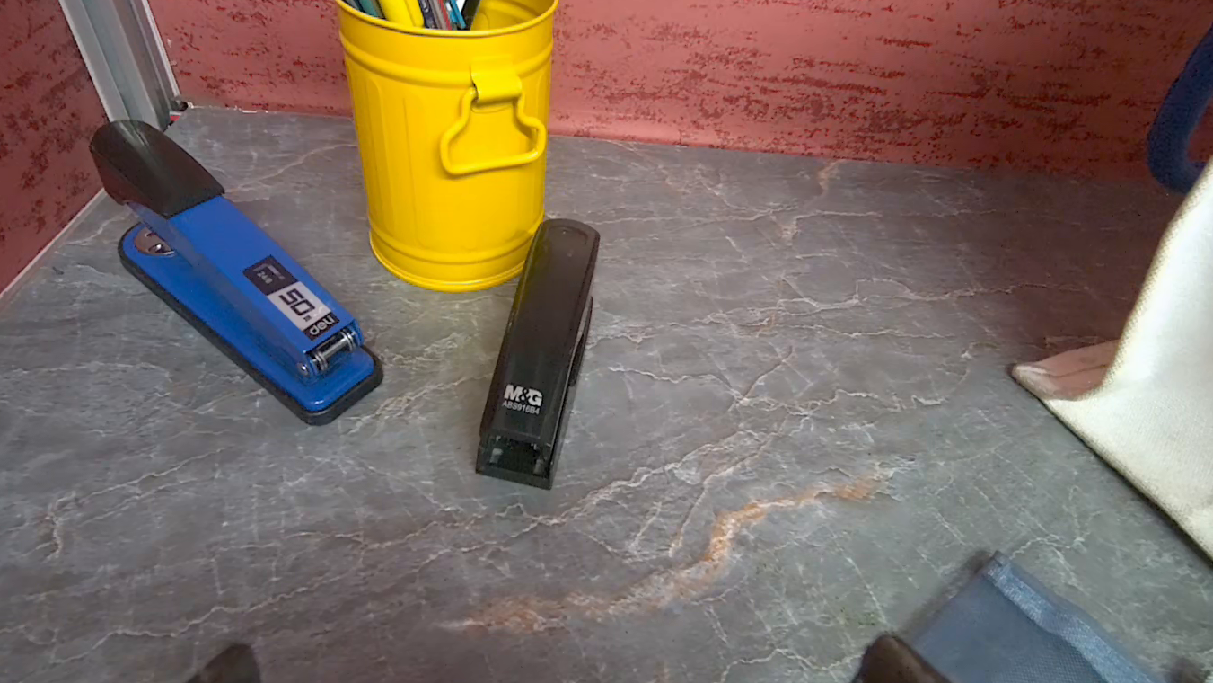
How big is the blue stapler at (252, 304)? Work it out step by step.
Physical span ≈ 15.0 cm
Opposite edges: (91, 142), (351, 404)
Apparent span = √((351 - 91)² + (404 - 142)²) = 369 px
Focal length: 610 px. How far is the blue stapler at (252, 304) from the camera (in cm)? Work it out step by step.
Depth = focal length · physical span / apparent span = 610 · 15.0 / 369 = 24.8 cm
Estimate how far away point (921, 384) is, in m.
0.28
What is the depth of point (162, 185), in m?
0.24
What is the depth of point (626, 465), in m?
0.24
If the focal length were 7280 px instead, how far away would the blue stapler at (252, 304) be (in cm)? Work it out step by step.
Depth = focal length · physical span / apparent span = 7280 · 15.0 / 369 = 295.9 cm
